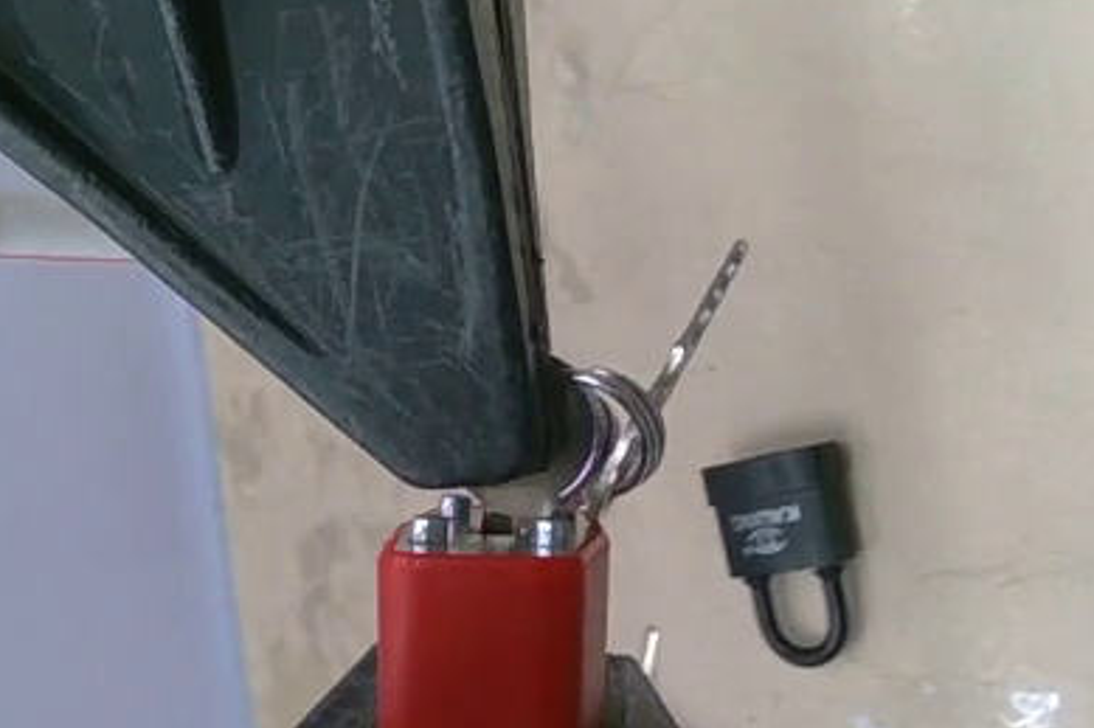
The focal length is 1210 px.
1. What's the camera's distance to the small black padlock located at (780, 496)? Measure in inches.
Roughly 18.8 in.
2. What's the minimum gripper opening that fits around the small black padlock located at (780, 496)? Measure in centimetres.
Close to 5.1 cm.
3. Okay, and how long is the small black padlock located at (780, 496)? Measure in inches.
I'd say 3.5 in.
